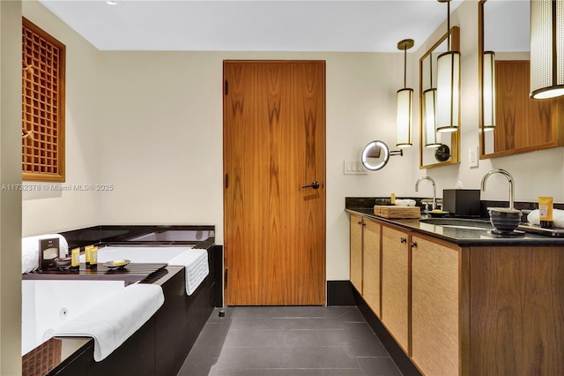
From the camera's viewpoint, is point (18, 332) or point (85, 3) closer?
point (18, 332)

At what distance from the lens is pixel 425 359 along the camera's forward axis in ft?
4.22

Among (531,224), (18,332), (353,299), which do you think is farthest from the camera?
(353,299)

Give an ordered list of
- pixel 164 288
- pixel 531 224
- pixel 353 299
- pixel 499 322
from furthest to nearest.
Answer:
1. pixel 353 299
2. pixel 164 288
3. pixel 531 224
4. pixel 499 322

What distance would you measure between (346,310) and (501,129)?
1.81 meters

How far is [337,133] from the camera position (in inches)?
105

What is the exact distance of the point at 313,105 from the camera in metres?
2.67

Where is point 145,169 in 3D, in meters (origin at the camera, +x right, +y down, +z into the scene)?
(-1.22, -0.17, 2.65)

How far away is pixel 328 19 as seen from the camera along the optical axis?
218cm

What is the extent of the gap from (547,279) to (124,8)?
2.75 meters

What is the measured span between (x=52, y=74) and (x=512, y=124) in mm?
2868

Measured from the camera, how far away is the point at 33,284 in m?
1.64

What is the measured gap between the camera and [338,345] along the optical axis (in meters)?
1.99

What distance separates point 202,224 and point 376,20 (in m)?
2.16

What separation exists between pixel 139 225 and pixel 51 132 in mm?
983

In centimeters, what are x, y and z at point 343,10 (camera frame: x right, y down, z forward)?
(43, -124, 207)

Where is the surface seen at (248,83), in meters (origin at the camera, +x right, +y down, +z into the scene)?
(-0.30, -0.94, 2.66)

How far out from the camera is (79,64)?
237cm

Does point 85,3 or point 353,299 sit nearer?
point 85,3

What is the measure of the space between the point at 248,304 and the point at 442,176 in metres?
1.94

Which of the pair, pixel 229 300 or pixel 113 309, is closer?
pixel 113 309

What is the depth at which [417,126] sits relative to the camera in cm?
258

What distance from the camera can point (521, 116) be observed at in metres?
1.43
